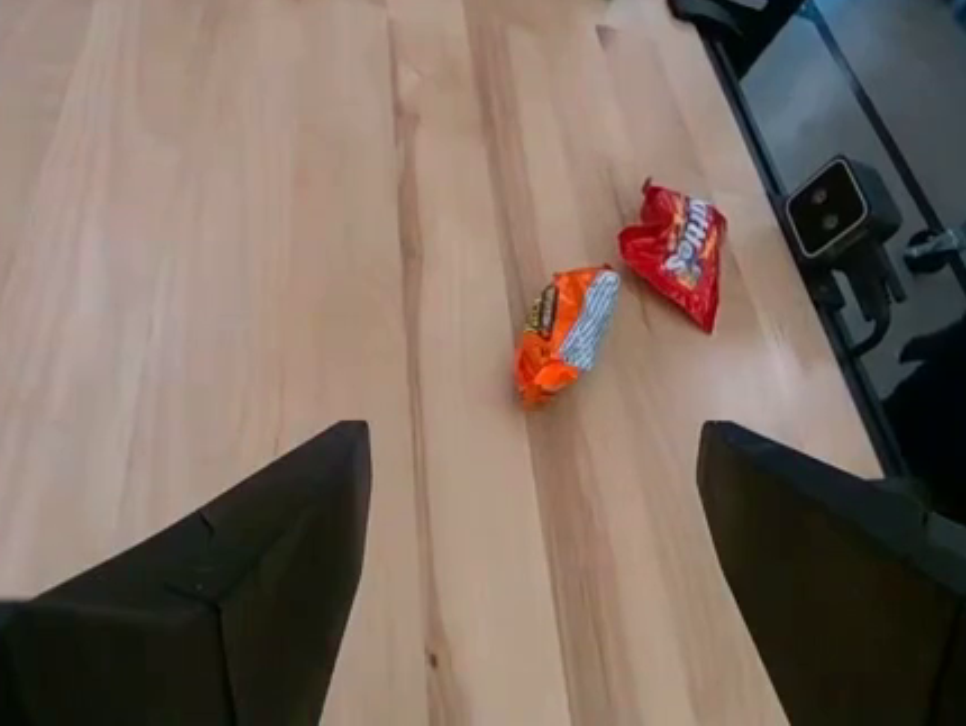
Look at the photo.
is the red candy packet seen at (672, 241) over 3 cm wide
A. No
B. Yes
B
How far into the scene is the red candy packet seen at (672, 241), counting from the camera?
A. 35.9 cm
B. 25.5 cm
A
